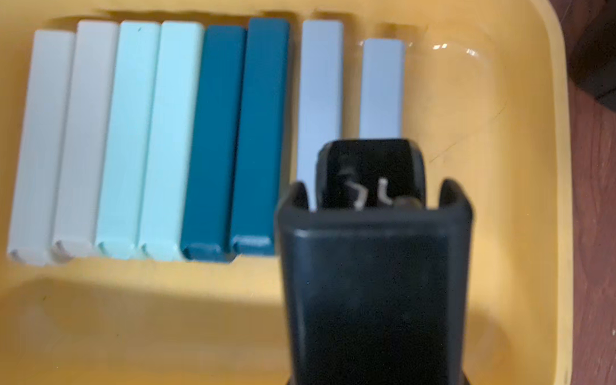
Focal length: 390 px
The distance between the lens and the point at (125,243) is 0.26 m.
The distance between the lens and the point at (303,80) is 0.24 m.
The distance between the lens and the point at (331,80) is 0.24 m.
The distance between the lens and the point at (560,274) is 0.17 m.
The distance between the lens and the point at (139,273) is 0.29 m.
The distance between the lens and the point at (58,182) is 0.27 m.
